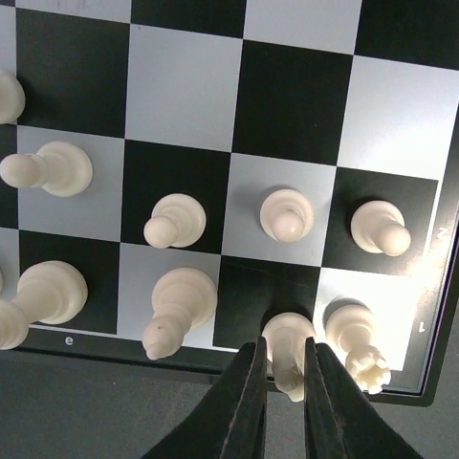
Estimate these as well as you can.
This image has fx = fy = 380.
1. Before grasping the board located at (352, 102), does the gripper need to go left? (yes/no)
No.
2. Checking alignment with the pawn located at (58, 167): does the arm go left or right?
left
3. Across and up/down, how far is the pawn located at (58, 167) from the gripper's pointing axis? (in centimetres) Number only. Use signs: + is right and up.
[-6.2, 4.3]
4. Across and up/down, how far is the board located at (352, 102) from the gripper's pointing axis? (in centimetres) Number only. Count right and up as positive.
[1.8, 5.8]
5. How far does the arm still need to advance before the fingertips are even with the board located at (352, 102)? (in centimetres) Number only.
4.2
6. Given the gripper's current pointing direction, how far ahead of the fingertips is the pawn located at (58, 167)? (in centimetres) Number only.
2.5
